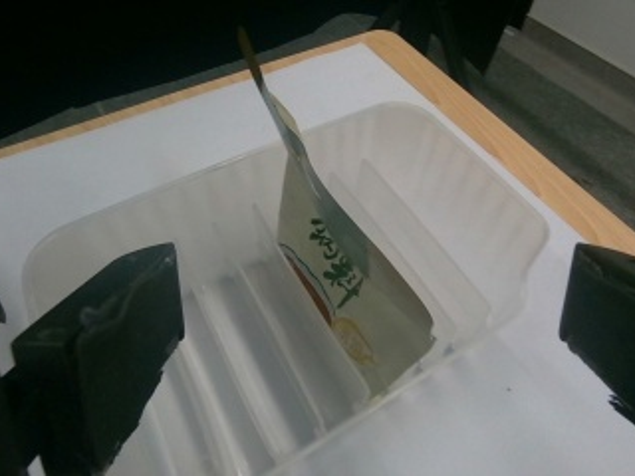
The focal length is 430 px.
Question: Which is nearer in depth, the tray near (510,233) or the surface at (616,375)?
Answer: The surface at (616,375)

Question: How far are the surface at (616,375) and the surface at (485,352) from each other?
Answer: 20.5 centimetres

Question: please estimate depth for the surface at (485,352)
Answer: 26.9 centimetres

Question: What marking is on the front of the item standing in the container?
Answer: Dark green written characters

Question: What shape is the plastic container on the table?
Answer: Rectangular with rounded corners

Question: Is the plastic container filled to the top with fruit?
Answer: No, there is no fruit in it.

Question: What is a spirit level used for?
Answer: It is used to check whether a surface is perfectly horizontal or vertical.

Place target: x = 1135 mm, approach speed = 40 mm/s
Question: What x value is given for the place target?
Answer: 1135 mm

